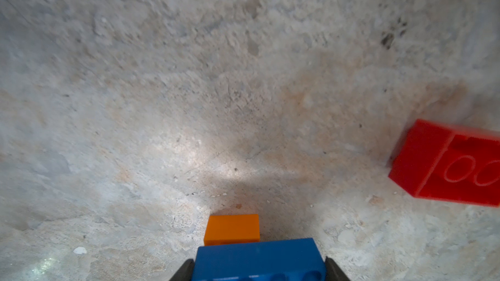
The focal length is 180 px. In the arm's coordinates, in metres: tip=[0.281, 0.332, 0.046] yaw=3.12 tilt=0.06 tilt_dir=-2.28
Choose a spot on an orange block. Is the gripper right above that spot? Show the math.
Orange block: pixel (232, 229)
Where the gripper would land: (257, 266)
Gap right in the image ≈ -0.014 m
Gap up in the image ≈ 0.007 m
Image right, in the arm's axes = (cos(yaw), sin(yaw)) = (cos(3.12), sin(3.12)) = (-1.000, 0.022)
Image up, in the arm's axes = (-sin(yaw), cos(yaw)) = (-0.022, -1.000)
Move = gap right × image right + gap up × image up = -0.014 × (-1.000, 0.022) + 0.007 × (-0.022, -1.000) = (0.014, -0.007) m
Target = tip + move = (0.281, 0.332) + (0.014, -0.007) = (0.295, 0.325) m
Distance to move = √(0.014² + (-0.007)²) = 0.016 m
Lined up (within 0.02 m)? 0.016 < 0.02, so yes
